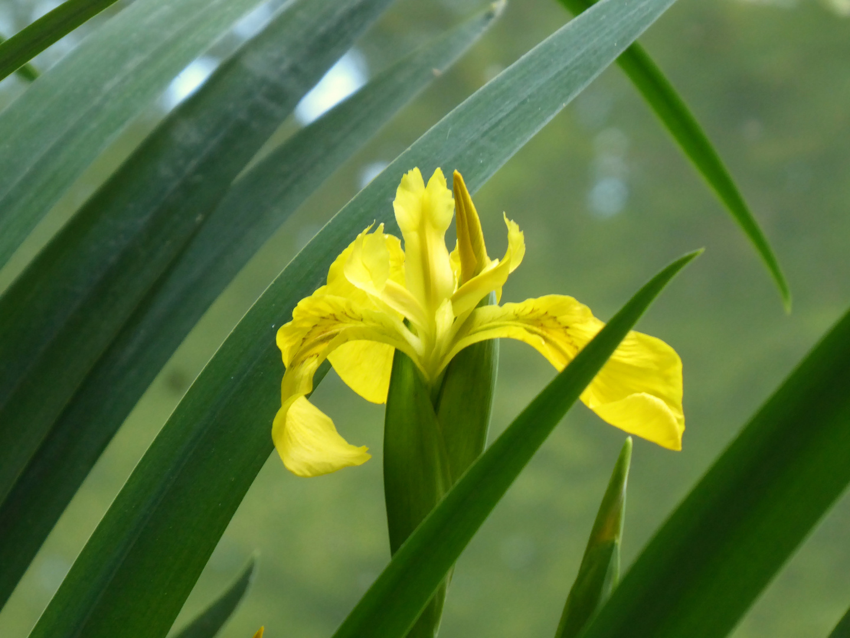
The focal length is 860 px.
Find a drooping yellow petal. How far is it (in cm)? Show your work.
Pixel: (614, 386)
Opposite edges: (475, 309), (683, 416)
Span in the image = √((683 − 475)² + (416 − 309)²) = 234 px
Physical span ≈ 4.5 cm
Depth = focal length × physical span ÷ span in the image = 860 × 4.5 ÷ 234 = 16.5 cm
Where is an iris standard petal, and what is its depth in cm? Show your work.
Pixel: (425, 237)
Opposite edges: (417, 168), (432, 311)
Span in the image = √((432 − 417)² + (311 − 168)²) = 144 px
Physical span ≈ 2.9 cm
Depth = focal length × physical span ÷ span in the image = 860 × 2.9 ÷ 144 = 17.3 cm
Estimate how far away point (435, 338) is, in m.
0.177
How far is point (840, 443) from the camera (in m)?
0.120
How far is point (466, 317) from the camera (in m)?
0.176
